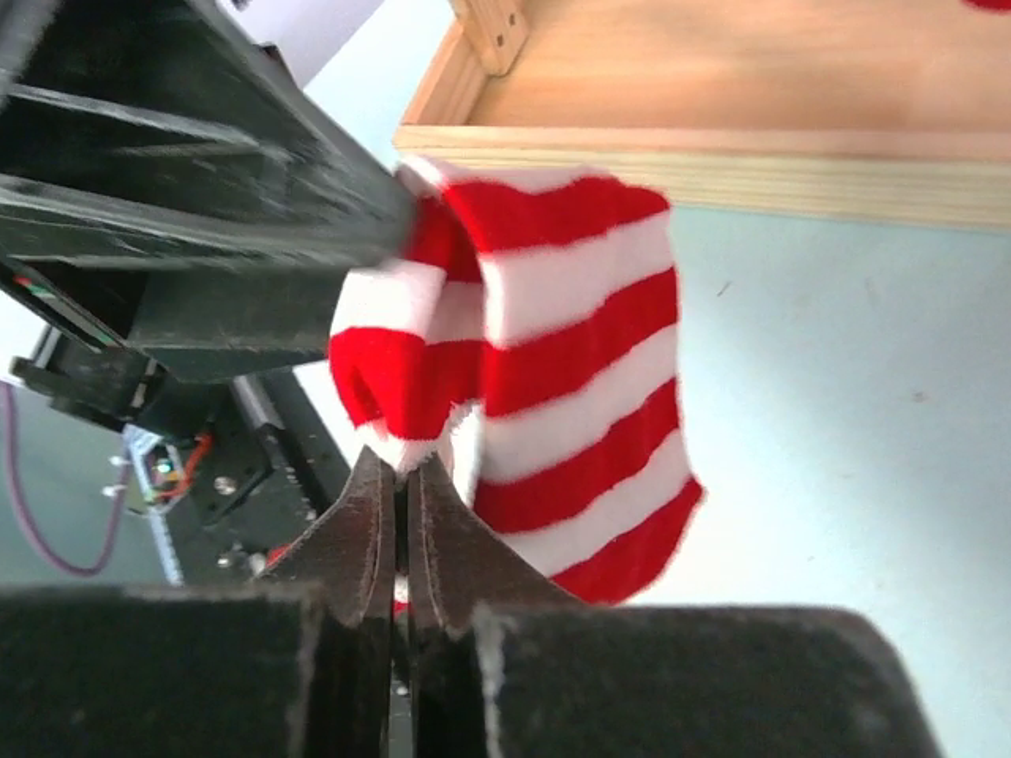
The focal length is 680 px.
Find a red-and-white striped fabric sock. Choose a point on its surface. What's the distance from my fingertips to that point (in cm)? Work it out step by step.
Where the fingertips would meet: pixel (402, 456), depth ≈ 14.9 cm
Red-and-white striped fabric sock: pixel (514, 324), depth ≈ 11.8 cm
Ahead = object depth − fingertip depth = 11.8 − 14.9 = -3.1 cm
Right of the fingertips ≈ 2.0 cm
Down from the fingertips ≈ -2.6 cm
Straight-line distance = √(ahead² + right² + down²) = √((-3.1)² + 2.0² + (-2.6)²) = 4.5 cm
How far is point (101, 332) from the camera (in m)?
0.16
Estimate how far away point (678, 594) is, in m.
0.32
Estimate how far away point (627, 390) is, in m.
0.15
